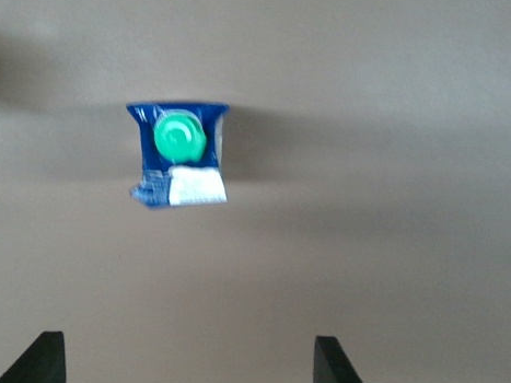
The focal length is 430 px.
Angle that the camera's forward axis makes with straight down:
13 deg
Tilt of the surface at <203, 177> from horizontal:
11 deg
